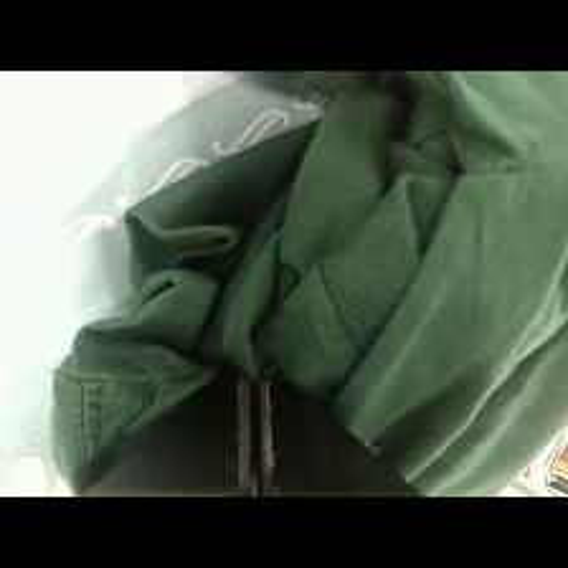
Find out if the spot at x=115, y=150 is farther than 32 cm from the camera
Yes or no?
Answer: No
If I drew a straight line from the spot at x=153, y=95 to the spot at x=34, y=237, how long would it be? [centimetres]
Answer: 4.9 cm
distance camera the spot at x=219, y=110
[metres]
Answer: 0.183 m
